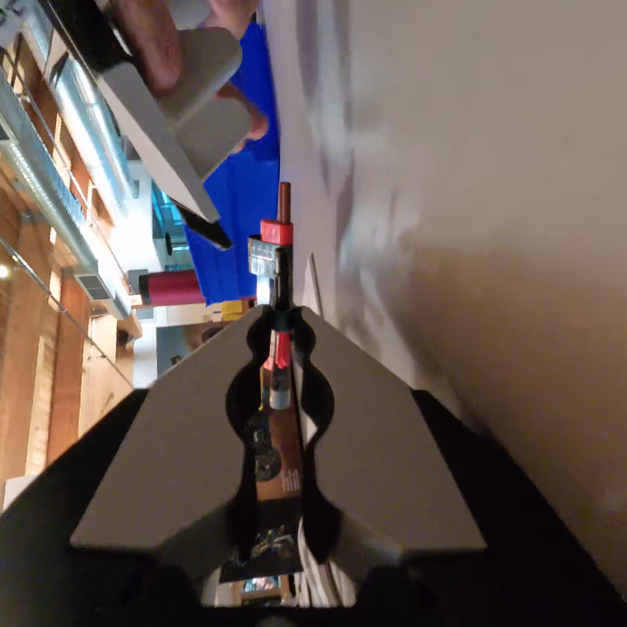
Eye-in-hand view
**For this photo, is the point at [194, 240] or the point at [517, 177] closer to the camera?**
the point at [517, 177]

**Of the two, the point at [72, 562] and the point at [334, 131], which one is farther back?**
the point at [334, 131]

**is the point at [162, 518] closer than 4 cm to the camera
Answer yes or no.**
no

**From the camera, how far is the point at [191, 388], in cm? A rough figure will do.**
about 9 cm

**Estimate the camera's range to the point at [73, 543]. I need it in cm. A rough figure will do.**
about 6 cm

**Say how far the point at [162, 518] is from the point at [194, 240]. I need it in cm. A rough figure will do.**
about 44 cm

